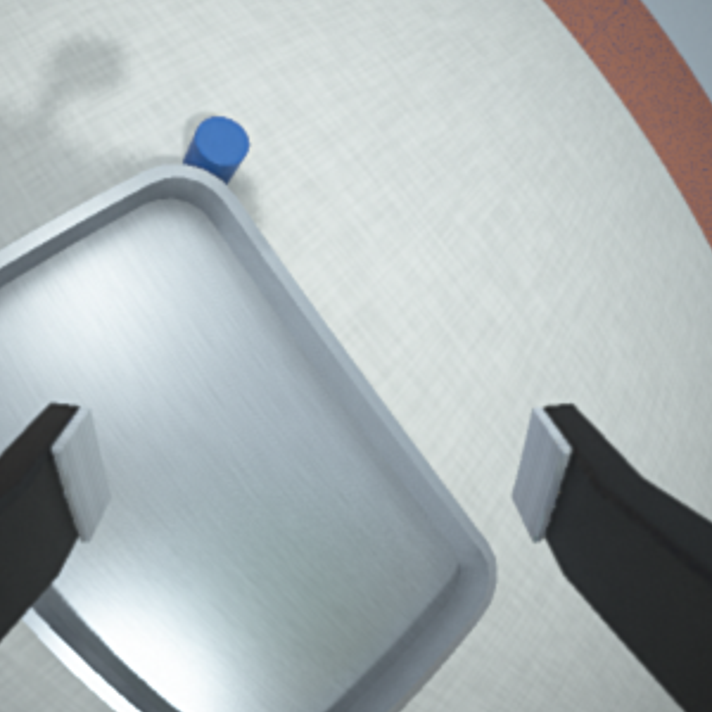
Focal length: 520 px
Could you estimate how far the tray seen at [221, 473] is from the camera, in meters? around 0.253 m
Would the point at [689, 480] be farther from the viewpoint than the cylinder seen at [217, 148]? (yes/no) yes
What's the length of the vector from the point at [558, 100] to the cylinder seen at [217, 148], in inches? around 16.0 in
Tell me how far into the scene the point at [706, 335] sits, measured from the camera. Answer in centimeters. around 55.8 cm
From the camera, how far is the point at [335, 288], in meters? around 0.304 m
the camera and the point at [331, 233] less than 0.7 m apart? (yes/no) yes
